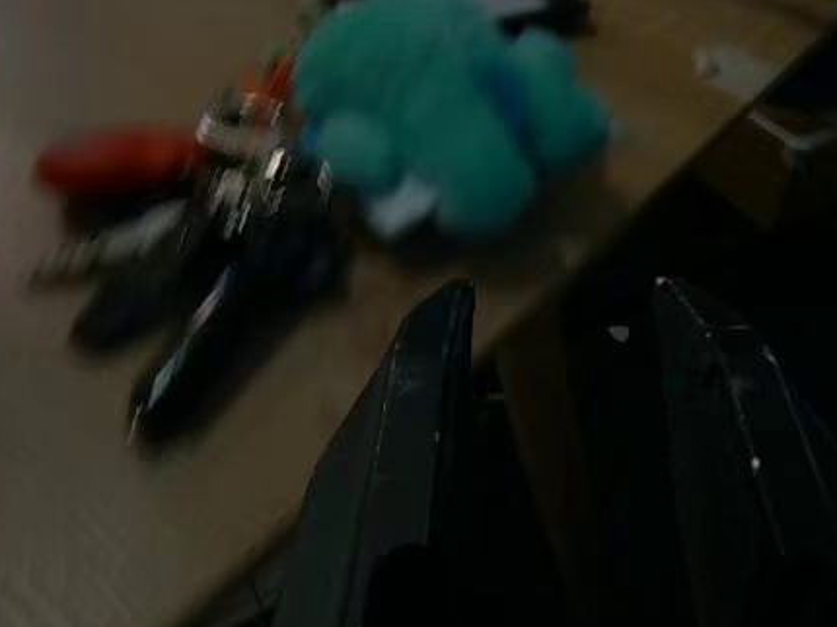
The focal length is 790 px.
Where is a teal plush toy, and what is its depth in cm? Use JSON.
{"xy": [415, 94], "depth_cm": 22.3}
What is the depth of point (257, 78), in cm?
29.2
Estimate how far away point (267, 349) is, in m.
0.19
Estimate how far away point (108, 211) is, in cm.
22.0
